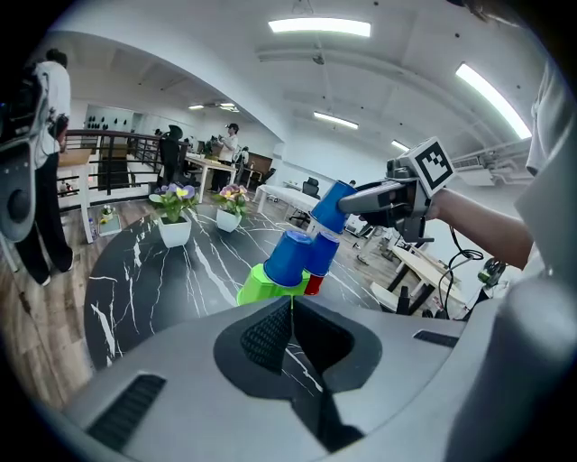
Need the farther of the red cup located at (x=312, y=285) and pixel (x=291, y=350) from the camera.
The red cup located at (x=312, y=285) is more distant.

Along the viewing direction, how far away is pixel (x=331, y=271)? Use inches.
Close to 18.1 inches.

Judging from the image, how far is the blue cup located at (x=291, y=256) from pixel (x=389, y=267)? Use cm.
Straight line: 388.0 centimeters.

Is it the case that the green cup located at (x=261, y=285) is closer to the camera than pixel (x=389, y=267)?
yep

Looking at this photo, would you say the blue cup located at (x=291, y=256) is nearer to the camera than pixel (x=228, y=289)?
yep

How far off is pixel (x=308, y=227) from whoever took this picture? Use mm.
The depth is 1637 millimeters.

